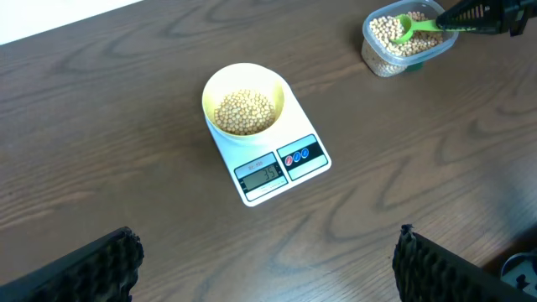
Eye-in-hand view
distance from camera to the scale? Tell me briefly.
In this image, the depth of the scale is roughly 424 mm.
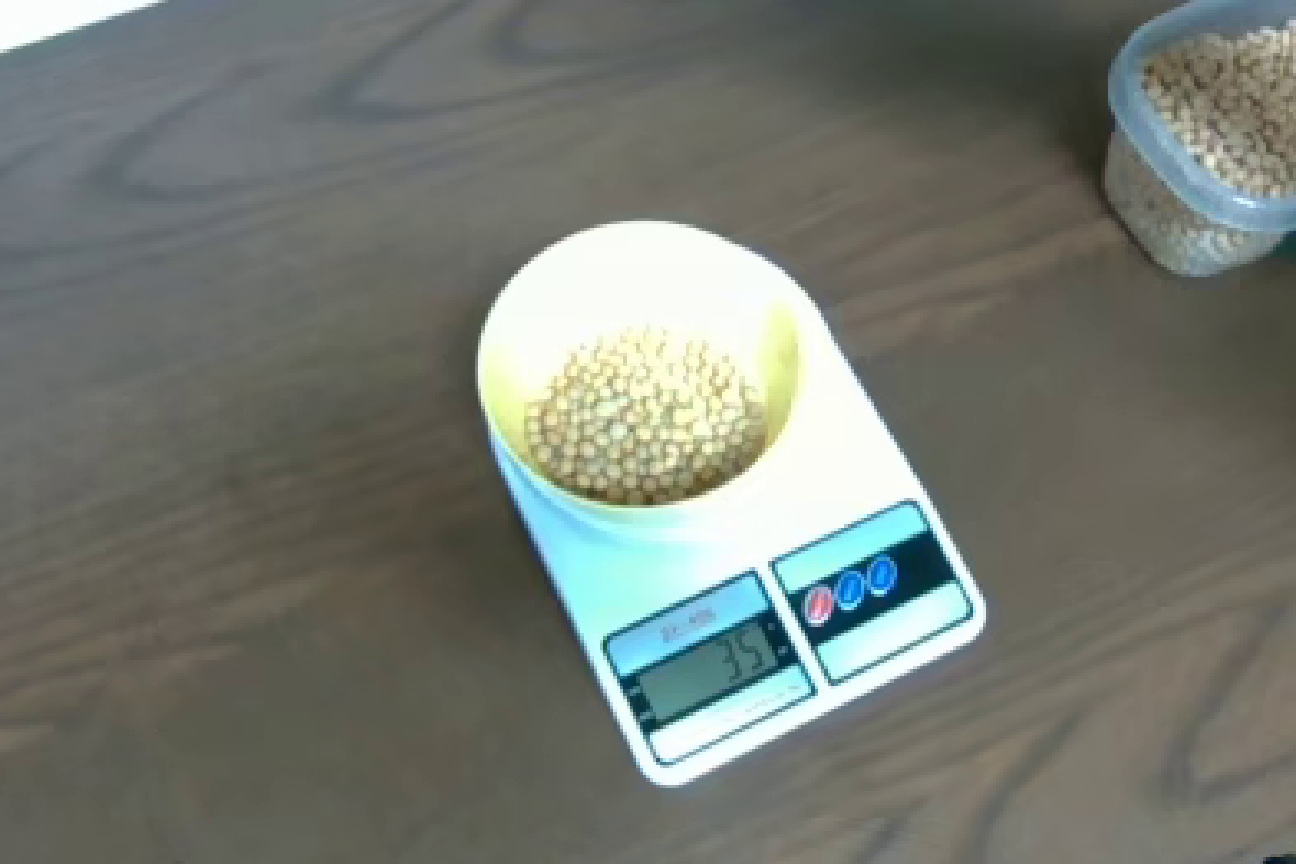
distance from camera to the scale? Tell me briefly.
In this image, the depth of the scale is roughly 424 mm.
